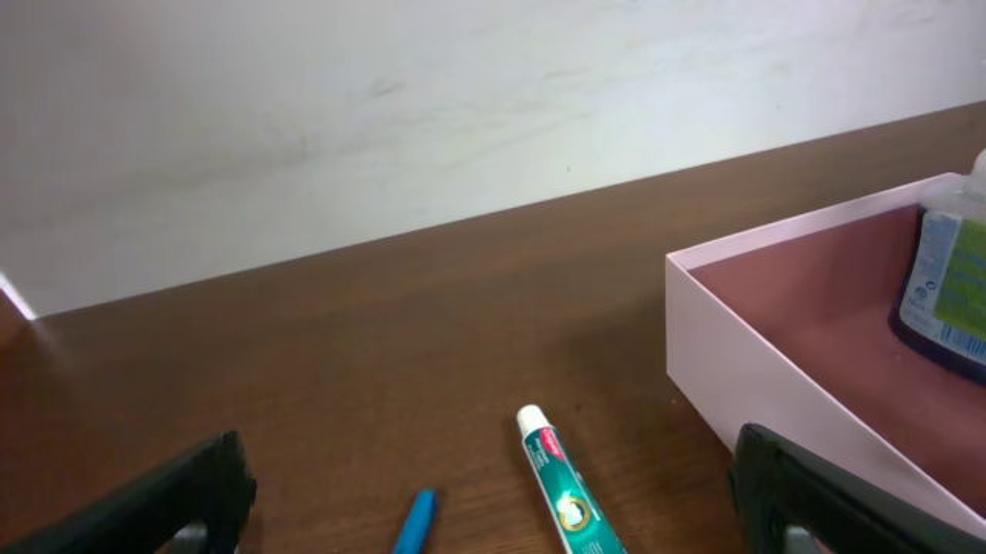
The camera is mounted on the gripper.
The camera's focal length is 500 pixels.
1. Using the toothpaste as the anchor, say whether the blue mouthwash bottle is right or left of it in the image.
right
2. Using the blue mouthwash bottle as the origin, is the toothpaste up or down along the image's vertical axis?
down
